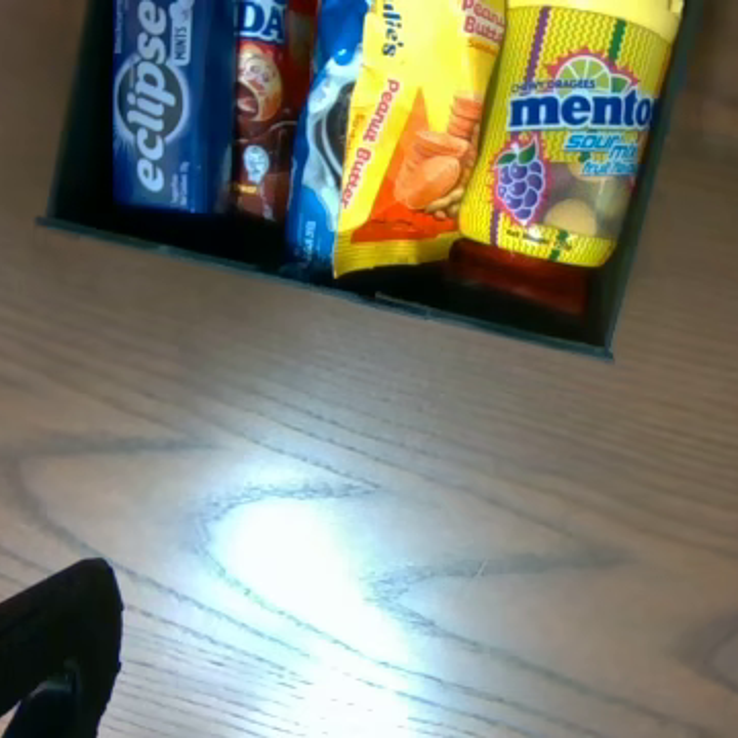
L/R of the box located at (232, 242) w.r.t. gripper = left
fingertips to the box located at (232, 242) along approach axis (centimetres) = 17.7
